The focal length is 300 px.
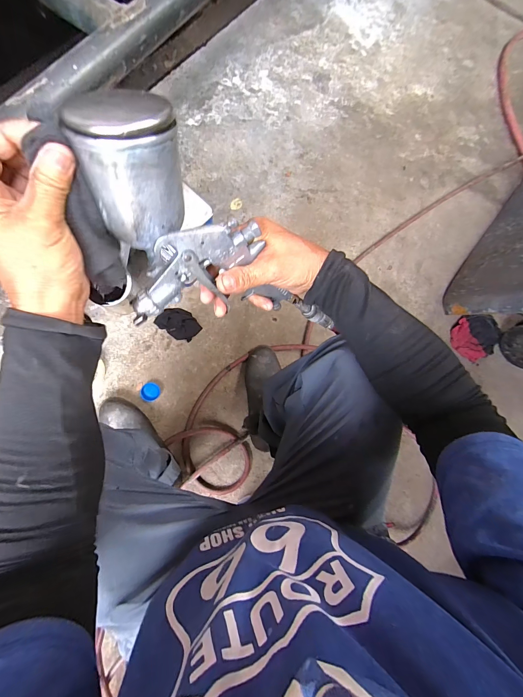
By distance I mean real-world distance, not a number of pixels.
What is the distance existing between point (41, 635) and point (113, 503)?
136 mm

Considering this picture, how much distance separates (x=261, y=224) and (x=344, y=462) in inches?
11.90

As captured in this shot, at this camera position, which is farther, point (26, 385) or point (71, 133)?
point (26, 385)

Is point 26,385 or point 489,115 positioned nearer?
point 26,385

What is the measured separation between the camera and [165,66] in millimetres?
916

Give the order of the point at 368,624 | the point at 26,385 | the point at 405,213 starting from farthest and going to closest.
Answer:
the point at 405,213 > the point at 26,385 > the point at 368,624

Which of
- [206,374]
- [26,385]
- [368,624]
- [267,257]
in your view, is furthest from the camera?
[206,374]

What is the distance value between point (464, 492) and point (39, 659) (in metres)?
0.295

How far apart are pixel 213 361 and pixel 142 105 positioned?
593mm

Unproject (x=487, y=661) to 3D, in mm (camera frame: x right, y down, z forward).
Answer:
(109, 151, 142)

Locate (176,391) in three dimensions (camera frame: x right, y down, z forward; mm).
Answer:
(-212, 109, 740)

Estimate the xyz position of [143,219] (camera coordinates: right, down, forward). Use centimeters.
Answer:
(-9.7, -10.6, 24.3)

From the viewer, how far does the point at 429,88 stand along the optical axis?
91.4 centimetres

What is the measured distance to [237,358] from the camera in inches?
30.36

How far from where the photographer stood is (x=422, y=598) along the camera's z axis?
183mm

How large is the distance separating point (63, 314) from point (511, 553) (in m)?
0.353

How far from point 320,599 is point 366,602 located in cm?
3.5

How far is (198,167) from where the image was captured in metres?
0.809

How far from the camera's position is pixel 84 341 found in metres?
0.254

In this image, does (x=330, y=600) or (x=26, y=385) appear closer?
(x=330, y=600)

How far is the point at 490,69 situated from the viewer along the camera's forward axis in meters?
0.932

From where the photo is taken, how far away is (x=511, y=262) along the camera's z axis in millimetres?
695

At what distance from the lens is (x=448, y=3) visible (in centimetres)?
96.0
